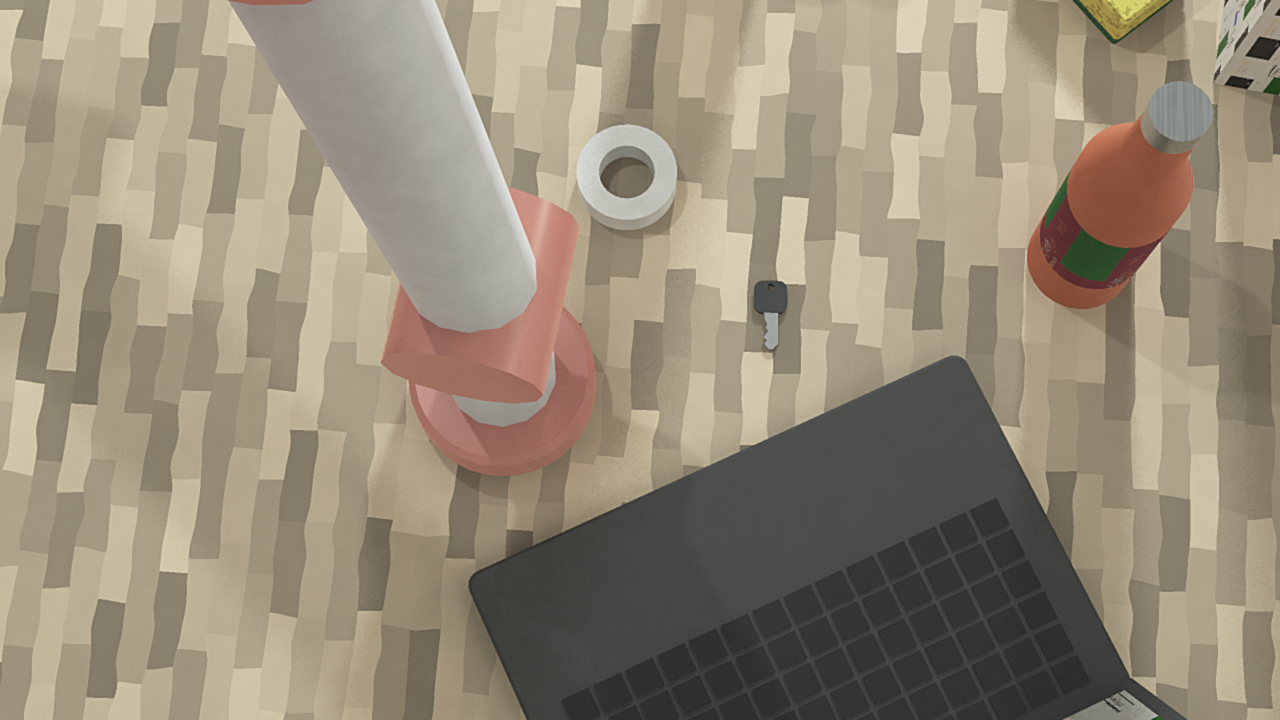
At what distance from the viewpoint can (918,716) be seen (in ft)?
3.657

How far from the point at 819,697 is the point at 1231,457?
271mm

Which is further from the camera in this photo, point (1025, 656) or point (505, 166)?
point (505, 166)

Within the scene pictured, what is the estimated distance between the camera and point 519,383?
966mm

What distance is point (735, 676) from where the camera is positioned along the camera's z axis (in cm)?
111.9

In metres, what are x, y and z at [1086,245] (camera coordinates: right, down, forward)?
(0.234, -0.060, 1.089)

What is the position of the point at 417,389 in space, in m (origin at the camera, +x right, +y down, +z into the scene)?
(-0.122, 0.016, 1.136)

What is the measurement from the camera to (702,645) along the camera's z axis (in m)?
1.123

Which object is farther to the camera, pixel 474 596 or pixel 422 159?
pixel 474 596

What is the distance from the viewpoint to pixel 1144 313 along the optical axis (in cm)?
118.4

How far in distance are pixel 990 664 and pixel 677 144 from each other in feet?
1.137

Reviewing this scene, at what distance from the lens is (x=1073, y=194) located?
1.067 meters

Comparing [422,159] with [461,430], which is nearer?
[422,159]

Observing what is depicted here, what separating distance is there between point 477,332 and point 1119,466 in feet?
1.349

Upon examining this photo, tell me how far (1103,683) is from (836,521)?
167 millimetres

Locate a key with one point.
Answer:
[770, 307]

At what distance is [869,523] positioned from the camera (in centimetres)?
114.1

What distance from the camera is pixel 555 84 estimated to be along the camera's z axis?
1.219m
